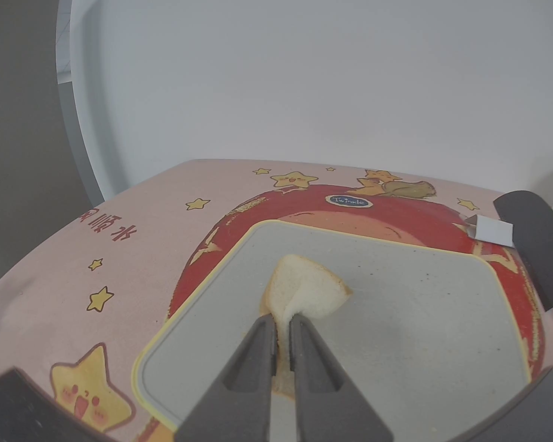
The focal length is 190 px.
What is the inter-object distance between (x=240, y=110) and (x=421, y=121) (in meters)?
0.455

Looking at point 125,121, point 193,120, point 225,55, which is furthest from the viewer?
point 125,121

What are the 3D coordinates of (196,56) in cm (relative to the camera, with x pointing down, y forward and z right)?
(-47.4, 42.9, -23.6)

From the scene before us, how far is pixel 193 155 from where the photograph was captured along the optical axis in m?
0.642

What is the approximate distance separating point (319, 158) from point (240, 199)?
0.251 metres

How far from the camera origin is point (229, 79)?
17.51 inches

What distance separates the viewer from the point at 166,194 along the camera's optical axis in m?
0.406

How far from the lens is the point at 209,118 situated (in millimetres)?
536

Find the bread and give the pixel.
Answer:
(302, 289)

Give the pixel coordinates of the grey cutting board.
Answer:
(404, 320)

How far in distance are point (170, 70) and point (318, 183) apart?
1.965 ft

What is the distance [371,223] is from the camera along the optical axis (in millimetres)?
278

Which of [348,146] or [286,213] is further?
[348,146]

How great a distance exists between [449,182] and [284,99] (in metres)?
0.468

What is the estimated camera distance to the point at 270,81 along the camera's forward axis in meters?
0.414

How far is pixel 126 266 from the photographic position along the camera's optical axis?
0.241m

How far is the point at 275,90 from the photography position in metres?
0.424

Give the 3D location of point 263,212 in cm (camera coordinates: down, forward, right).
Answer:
(-1.4, 32.3, -2.2)

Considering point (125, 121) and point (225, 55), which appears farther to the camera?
point (125, 121)
